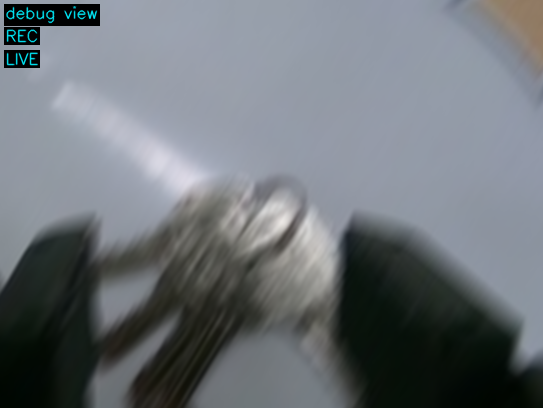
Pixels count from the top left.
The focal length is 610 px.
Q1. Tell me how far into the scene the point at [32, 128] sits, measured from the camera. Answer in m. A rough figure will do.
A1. 0.16 metres

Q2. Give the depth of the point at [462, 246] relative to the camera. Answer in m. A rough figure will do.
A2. 0.17 metres

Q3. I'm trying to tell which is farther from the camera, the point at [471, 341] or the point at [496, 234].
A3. the point at [496, 234]

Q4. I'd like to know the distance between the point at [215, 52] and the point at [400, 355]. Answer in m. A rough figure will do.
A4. 0.11 metres

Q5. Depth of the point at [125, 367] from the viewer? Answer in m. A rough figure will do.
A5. 0.15 metres

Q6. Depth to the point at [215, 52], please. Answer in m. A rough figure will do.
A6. 0.17 metres

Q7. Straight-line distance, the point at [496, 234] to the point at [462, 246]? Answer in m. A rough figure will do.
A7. 0.01 metres

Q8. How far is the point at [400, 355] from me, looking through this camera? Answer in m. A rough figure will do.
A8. 0.08 metres

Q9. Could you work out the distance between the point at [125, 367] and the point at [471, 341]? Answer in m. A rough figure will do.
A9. 0.10 metres

